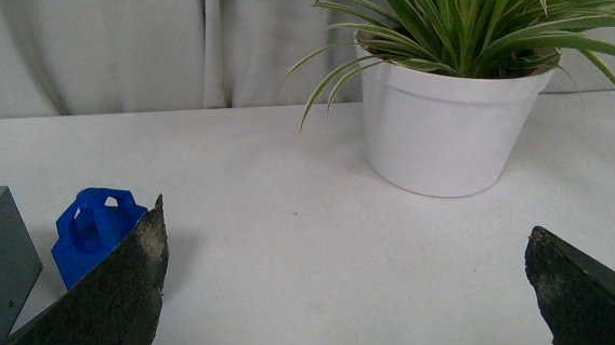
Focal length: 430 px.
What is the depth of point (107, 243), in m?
0.268
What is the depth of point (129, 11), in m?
0.476
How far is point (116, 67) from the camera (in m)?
0.524
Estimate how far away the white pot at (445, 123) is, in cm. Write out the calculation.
True size ≈ 14.0 cm
Edge pixels: (364, 127), (517, 134)
Apparent size = sqrt((517 - 364)^2 + (134 - 127)^2) = 153 px
Distance from the camera = focal length * true size / apparent size = 430 * 14.0 / 153 = 39.3 cm
